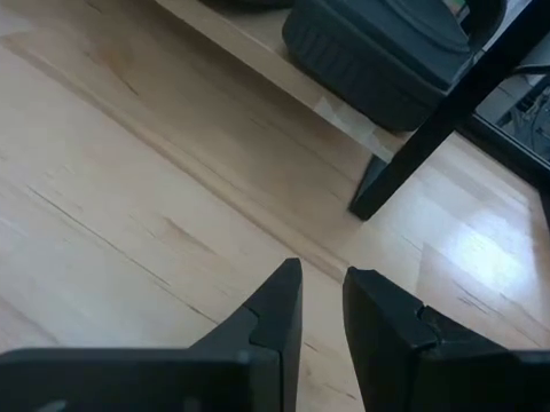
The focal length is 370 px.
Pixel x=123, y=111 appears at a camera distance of 156 mm.
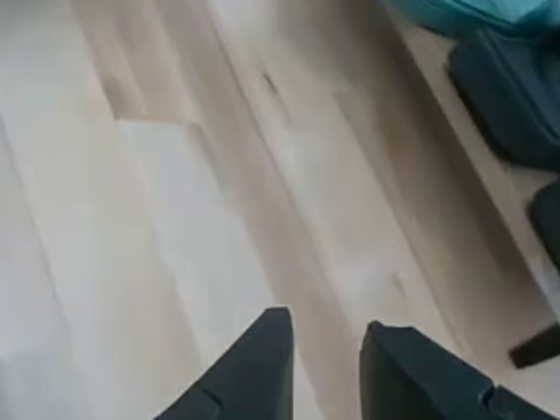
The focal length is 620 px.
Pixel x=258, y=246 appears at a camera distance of 249 mm.
